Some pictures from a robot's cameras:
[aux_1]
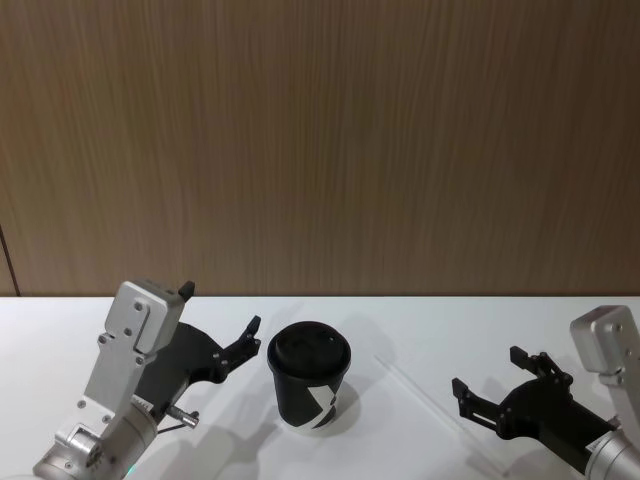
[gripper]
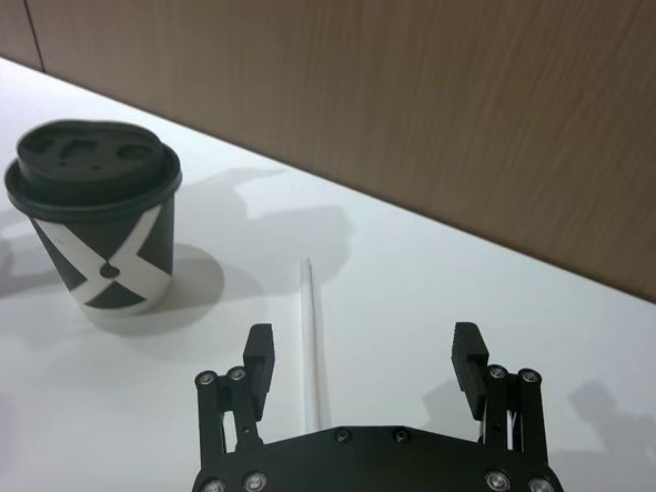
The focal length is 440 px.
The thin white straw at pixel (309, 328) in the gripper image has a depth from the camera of 11.9 inches.
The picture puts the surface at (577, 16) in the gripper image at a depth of 11.2 inches.
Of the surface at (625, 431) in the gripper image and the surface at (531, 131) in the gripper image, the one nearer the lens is the surface at (625, 431) in the gripper image.
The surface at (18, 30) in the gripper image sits 22.7 inches from the camera.
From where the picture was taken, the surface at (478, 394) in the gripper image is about 5.7 inches away.
